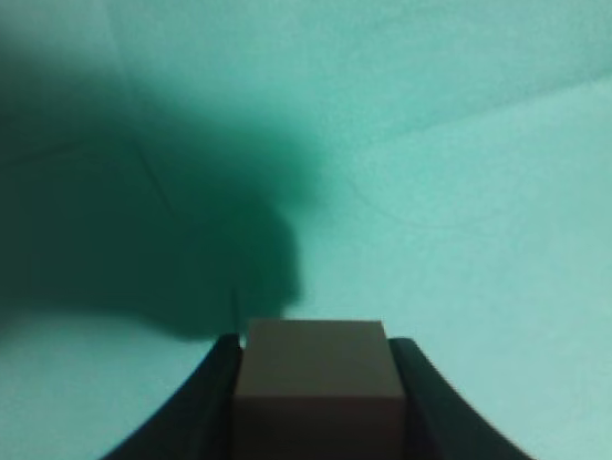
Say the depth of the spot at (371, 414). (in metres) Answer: Around 0.095 m
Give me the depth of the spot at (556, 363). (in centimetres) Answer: Around 16.2 cm
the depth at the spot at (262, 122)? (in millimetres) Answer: Around 142 mm
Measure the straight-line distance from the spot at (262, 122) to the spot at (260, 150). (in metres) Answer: Around 0.007 m
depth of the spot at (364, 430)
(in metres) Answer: Around 0.096 m
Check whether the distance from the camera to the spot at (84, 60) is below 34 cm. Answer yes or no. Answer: Yes
